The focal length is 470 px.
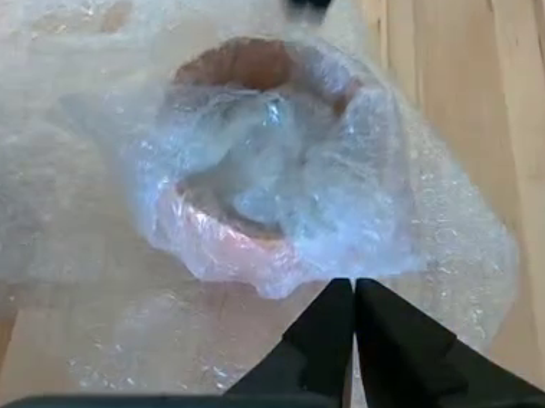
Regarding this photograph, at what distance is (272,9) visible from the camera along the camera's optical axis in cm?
34.3

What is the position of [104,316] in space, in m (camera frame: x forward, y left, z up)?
(0.244, 0.086, -0.058)

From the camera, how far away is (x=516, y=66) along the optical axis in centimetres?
34.9

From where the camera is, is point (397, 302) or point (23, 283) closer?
point (397, 302)

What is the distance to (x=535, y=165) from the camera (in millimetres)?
311

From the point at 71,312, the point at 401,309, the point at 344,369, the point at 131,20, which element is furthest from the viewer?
the point at 131,20

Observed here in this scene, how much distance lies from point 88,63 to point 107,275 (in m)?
0.141

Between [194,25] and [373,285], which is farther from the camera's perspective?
[194,25]

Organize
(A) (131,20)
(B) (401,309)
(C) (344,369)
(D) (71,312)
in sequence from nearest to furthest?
(C) (344,369), (B) (401,309), (D) (71,312), (A) (131,20)

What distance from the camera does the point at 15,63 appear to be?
0.302m

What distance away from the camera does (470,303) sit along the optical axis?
26.5cm

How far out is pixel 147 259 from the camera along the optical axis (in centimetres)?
25.8

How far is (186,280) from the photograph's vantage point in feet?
0.839

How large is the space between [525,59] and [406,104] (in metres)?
0.119

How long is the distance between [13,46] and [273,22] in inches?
6.65

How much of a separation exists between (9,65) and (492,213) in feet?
1.044

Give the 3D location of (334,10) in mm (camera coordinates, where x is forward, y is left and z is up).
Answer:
(349, -47, 145)

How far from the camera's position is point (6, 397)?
225 mm

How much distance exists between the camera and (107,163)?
280 millimetres

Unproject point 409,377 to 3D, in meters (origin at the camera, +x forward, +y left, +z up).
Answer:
(0.064, -0.020, -0.025)

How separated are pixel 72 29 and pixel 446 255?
0.281 meters

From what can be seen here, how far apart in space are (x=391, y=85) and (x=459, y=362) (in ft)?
0.949

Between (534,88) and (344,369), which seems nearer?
(344,369)
